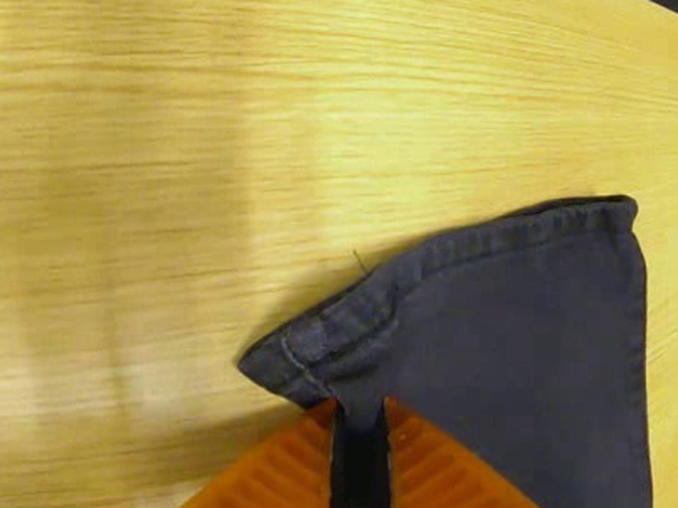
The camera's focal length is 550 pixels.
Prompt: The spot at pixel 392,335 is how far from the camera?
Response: That's 0.165 metres.

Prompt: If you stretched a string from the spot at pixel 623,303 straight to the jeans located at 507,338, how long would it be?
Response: Somewhere around 0.081 metres.

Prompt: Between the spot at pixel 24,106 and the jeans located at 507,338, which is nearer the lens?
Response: The spot at pixel 24,106, by the look of it.

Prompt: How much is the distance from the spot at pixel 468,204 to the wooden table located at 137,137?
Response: Around 0.119 metres, point to point.

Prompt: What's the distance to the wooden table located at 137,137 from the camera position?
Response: Somewhere near 0.137 metres.

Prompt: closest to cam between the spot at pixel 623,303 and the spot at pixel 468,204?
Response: The spot at pixel 468,204 is the nearer one.

